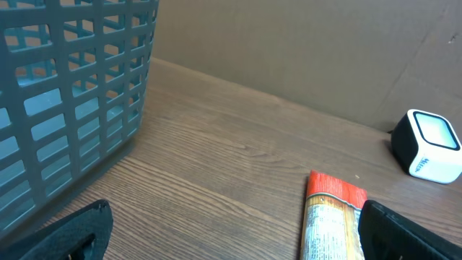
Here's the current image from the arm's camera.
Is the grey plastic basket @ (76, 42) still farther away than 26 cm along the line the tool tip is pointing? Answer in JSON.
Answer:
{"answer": false}
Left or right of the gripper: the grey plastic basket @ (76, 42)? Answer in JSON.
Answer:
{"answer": "left"}
